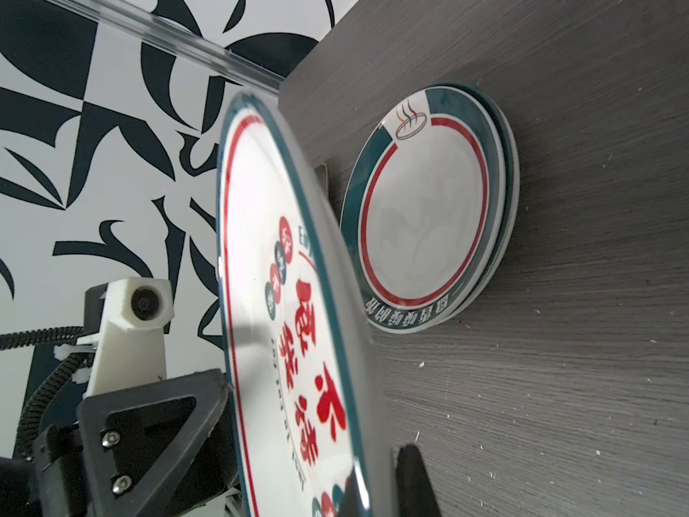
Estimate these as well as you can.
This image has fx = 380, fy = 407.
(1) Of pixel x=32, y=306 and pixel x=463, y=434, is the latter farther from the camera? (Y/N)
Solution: N.
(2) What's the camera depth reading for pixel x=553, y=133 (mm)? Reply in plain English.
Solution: The estimated depth of pixel x=553, y=133 from the camera is 252 millimeters.
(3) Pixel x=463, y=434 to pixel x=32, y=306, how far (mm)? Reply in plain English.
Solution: The estimated distance from pixel x=32, y=306 to pixel x=463, y=434 is 604 millimeters.
